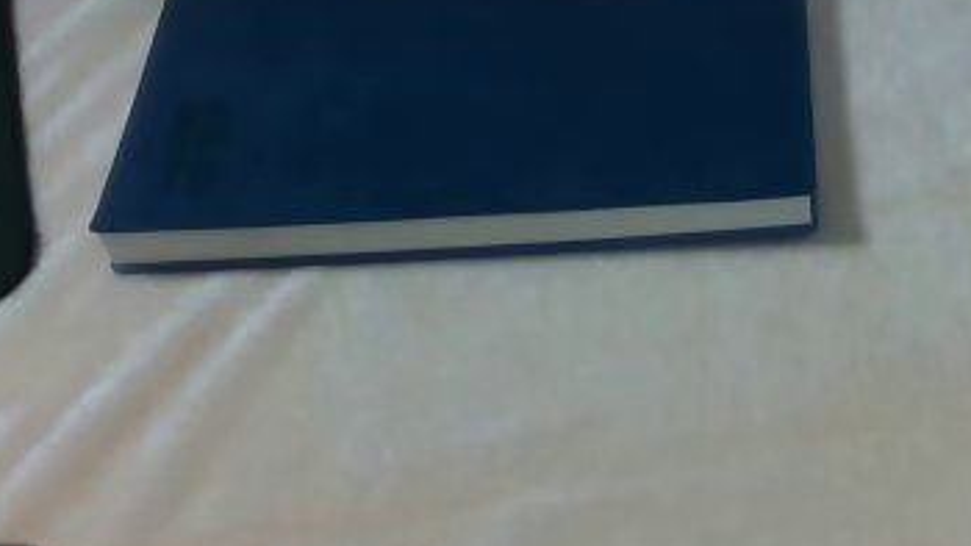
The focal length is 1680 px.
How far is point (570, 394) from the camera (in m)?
0.455
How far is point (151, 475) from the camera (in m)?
0.448
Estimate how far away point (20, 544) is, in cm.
43.7
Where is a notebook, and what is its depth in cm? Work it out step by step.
Position in the image: (514, 73)
Edge pixels: (137, 95), (805, 56)
Size in pixels = sqrt((805 - 137)^2 + (95 - 56)^2) = 669 px
Actual size ≈ 20.8 cm
Depth = focal length * actual size / size in pixels = 1680 * 20.8 / 669 = 52.2 cm
